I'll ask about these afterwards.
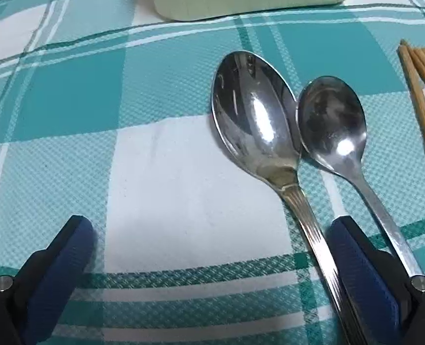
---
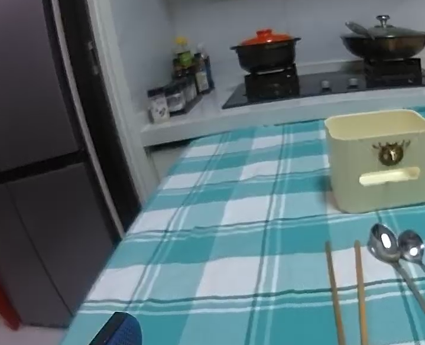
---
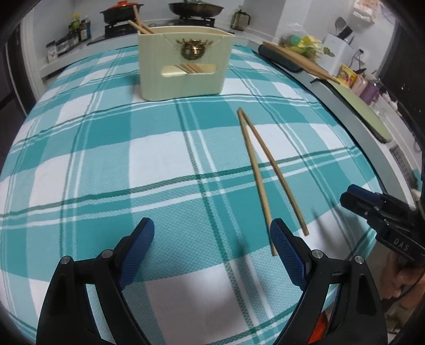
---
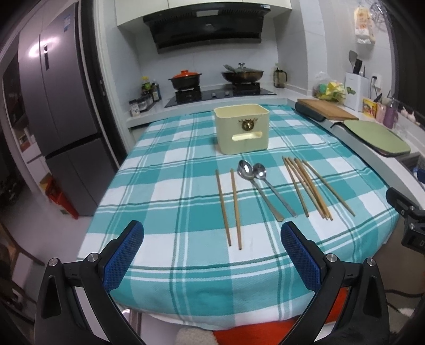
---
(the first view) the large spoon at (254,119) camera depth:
4.9 inches
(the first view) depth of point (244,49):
6.8 inches
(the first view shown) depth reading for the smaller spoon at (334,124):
4.7 inches
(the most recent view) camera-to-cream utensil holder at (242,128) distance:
17.9 inches
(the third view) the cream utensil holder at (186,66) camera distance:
8.7 inches
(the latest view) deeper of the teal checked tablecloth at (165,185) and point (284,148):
Point (284,148)
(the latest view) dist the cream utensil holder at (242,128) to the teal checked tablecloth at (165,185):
10.6 inches
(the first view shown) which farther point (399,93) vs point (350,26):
Point (350,26)
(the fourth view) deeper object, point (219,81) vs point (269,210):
Point (219,81)
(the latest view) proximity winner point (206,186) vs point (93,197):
Point (206,186)
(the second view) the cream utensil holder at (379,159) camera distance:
19.2 inches
